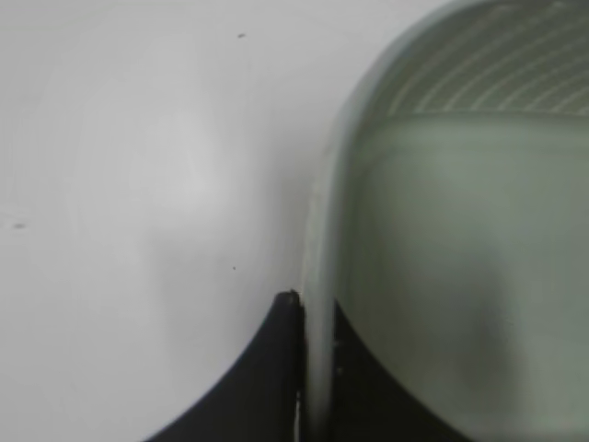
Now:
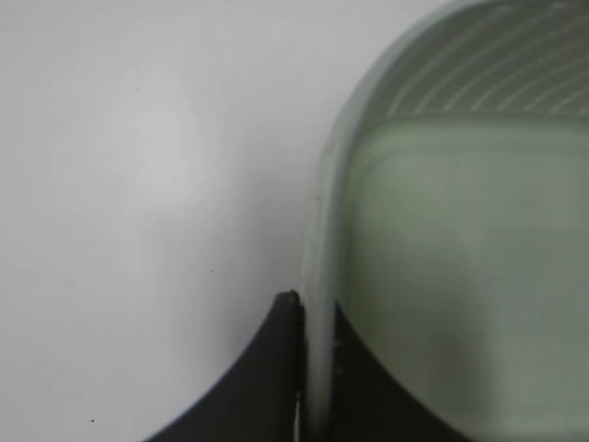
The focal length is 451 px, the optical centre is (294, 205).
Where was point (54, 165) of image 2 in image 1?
[153, 346]
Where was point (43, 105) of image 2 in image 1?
[142, 281]
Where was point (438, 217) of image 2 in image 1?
out of view
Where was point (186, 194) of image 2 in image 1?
hidden
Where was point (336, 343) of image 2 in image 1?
on the gripper
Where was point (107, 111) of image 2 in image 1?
[210, 282]
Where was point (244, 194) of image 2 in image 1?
hidden
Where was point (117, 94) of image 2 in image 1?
[221, 262]
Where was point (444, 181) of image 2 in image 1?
out of view
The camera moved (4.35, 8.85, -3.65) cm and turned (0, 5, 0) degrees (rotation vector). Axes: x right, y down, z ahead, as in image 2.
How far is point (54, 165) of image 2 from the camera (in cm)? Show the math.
Same point in image 1: (153, 346)
Lens distortion: small
Without the rotation = (153, 346) rotated by (0, -5, 0) degrees = (108, 351)
Disparity in y = 351 − 165 = 186 px
Pixels from centre = 351 − 205 = 146 px
Depth = (focal length × move down − pixels from centre × move ahead) / disparity = (451 × 8.85 − 146 × (-3.65)) / 186 = (3991.35 − (-532.9)) / 186 = 4524.25 / 186 = 24.3 cm
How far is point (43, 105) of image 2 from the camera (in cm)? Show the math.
Same point in image 1: (142, 281)
Lens distortion: small
Without the rotation = (142, 281) rotated by (0, -5, 0) degrees = (97, 284)
Disparity in y = 284 − 105 = 179 px
Pixels from centre = 284 − 205 = 79 px
Depth = (focal length × move down − pixels from centre × move ahead) / disparity = (451 × 8.85 − 79 × (-3.65)) / 179 = (3991.35 − (-288.35)) / 179 = 4279.7 / 179 = 23.9 cm
